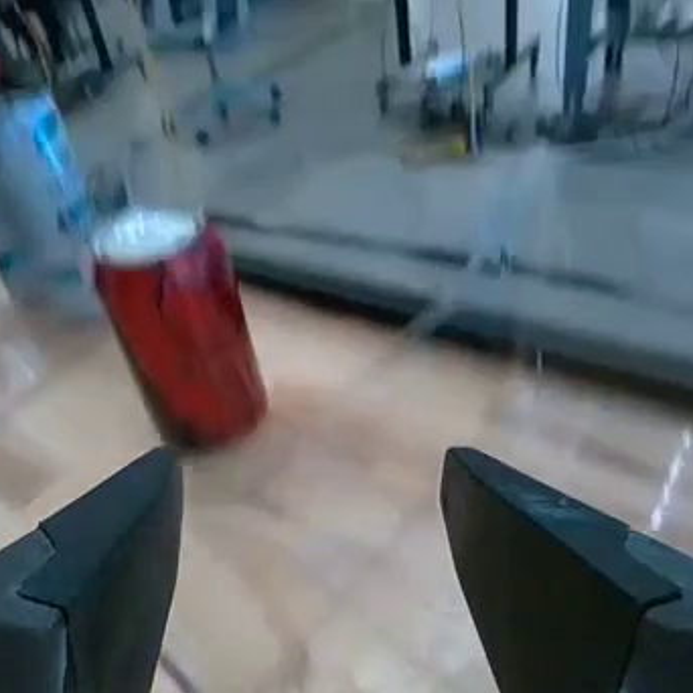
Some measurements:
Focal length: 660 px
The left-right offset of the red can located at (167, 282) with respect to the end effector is 5 cm left.
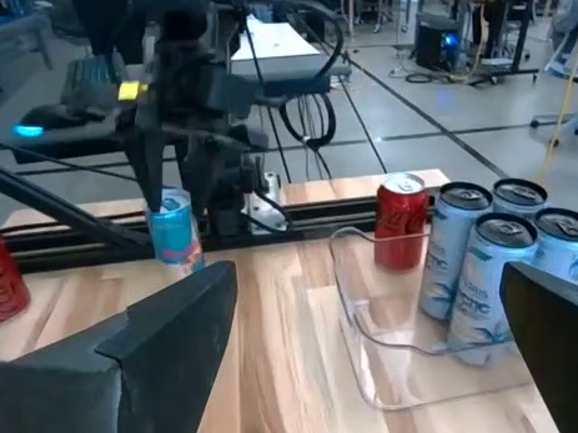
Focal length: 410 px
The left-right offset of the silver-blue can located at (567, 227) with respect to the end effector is 20 cm right.
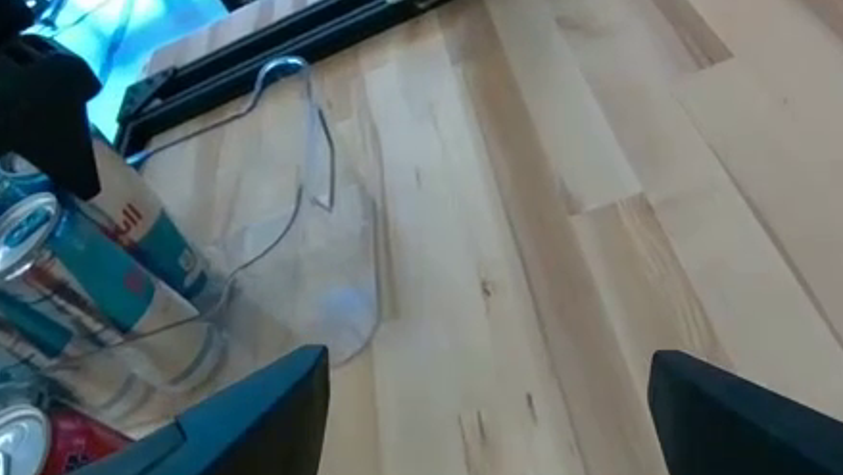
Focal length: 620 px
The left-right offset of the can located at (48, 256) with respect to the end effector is 20 cm left.
